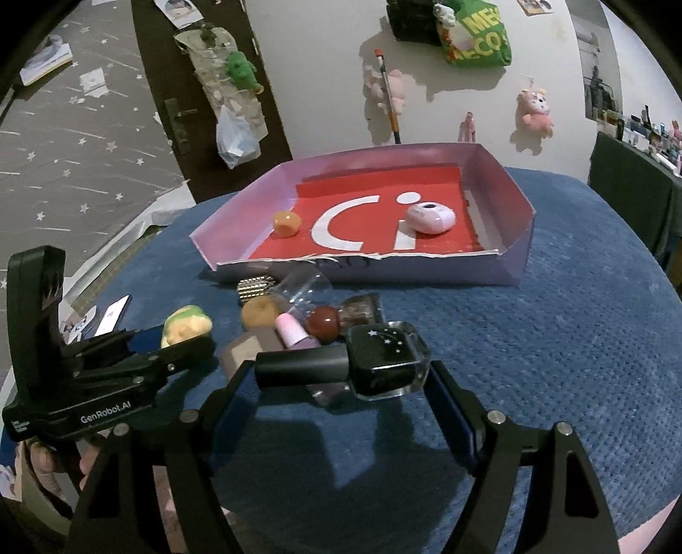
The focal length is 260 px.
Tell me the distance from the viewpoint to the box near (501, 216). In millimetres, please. 225
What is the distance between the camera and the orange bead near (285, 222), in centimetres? 30.6
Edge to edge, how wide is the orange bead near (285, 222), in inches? 1.3
